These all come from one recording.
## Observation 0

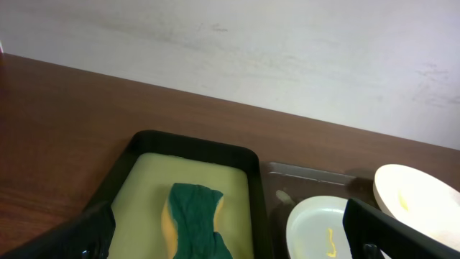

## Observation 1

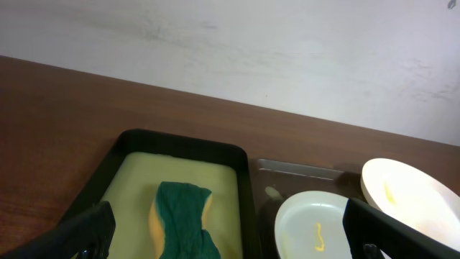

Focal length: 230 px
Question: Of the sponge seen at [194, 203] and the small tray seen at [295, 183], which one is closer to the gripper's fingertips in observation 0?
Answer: sponge

